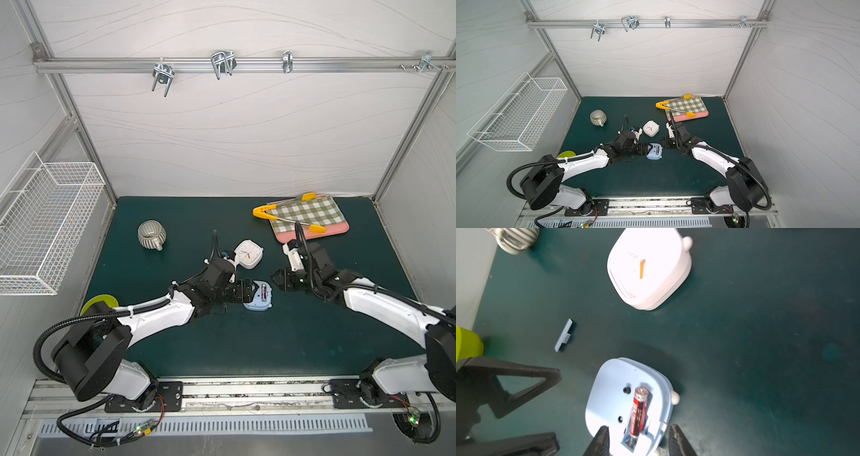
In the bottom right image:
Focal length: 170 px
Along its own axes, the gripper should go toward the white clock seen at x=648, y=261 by 0.014m to the right and 0.080m up.
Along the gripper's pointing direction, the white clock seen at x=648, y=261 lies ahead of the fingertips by 0.153m.
